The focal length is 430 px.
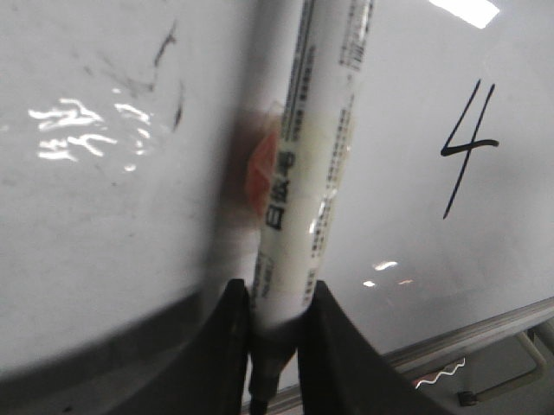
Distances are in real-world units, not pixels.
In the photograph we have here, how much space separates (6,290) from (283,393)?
10.3cm

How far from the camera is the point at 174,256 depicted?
109mm

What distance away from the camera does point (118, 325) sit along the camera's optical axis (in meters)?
0.105

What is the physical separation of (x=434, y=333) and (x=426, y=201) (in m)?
0.084

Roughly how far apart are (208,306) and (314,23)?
0.261ft

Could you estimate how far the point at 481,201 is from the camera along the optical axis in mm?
208

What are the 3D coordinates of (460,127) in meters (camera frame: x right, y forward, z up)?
(0.074, 0.174, 0.026)

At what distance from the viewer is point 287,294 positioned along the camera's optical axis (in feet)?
0.315

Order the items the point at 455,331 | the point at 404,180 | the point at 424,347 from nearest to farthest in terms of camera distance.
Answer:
the point at 404,180 → the point at 424,347 → the point at 455,331

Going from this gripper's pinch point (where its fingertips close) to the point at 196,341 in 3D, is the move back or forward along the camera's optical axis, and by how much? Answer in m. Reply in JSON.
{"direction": "back", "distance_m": 0.035}

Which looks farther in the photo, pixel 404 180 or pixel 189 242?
pixel 404 180

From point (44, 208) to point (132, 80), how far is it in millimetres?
31

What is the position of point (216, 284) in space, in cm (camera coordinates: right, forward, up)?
(-1.7, 12.0, -2.6)

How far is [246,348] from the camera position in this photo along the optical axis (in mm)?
92

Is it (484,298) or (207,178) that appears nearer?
(207,178)

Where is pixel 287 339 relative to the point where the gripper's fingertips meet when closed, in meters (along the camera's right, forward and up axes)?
(0.003, -0.018, -0.001)

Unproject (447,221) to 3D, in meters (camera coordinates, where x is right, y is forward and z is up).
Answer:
(0.076, 0.192, -0.014)

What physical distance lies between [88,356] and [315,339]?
55 mm

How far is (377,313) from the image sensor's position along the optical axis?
178mm

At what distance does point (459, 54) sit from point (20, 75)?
0.141m

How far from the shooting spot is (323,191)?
3.61 inches

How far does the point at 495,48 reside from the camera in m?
0.172

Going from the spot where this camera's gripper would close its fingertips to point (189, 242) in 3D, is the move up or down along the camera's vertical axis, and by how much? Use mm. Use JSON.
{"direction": "up", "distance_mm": 20}

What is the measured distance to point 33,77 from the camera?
79 millimetres

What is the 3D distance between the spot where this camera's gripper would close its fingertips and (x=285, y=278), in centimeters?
2.5

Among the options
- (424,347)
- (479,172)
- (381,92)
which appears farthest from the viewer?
(424,347)

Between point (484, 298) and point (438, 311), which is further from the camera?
point (484, 298)
